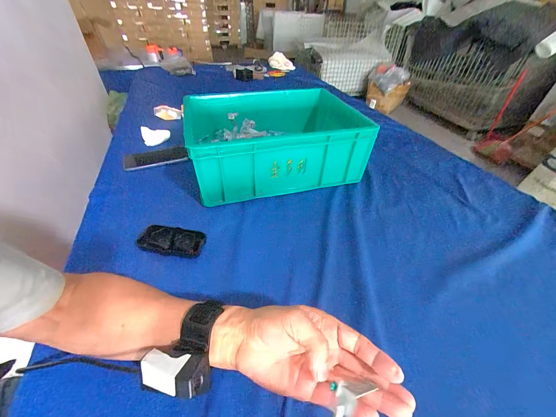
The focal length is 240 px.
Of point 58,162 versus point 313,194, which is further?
point 58,162

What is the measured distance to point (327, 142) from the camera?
50.0 cm

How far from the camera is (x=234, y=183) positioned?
1.662 ft

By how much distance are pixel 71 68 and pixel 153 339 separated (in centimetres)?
148.8

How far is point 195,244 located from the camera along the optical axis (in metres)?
0.42

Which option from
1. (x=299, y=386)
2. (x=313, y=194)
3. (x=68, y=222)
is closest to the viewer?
(x=299, y=386)

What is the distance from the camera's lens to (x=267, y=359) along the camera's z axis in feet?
0.77

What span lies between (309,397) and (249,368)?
2.49 inches

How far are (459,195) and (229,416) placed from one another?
2.078 feet

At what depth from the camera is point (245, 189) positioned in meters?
0.52

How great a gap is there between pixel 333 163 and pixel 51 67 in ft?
4.86

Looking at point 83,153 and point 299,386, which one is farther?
point 83,153

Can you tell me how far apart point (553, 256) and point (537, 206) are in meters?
0.18

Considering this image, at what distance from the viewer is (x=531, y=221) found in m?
0.50

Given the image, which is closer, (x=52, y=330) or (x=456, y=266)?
(x=52, y=330)

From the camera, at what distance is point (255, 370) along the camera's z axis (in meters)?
0.24

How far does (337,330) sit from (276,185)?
34.8cm

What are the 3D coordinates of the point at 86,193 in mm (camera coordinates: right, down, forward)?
(-1096, -88, 1358)

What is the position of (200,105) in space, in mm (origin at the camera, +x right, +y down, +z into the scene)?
(-211, -281, 643)

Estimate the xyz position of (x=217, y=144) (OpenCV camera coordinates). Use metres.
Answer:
(-0.109, -0.115, 0.429)

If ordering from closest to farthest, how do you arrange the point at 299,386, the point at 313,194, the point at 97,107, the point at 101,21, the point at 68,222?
1. the point at 299,386
2. the point at 313,194
3. the point at 97,107
4. the point at 68,222
5. the point at 101,21

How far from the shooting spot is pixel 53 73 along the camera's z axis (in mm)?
1151

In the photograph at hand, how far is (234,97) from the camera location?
648mm
